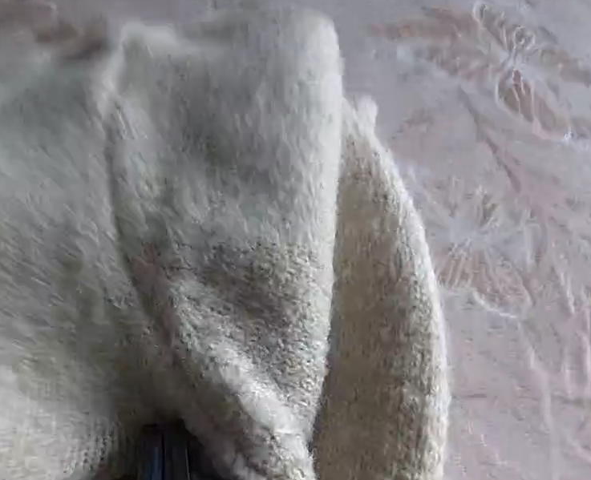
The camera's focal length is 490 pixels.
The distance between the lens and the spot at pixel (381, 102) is 27 cm.
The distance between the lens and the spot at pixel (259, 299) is 13 cm.
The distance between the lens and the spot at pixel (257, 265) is 13 cm.
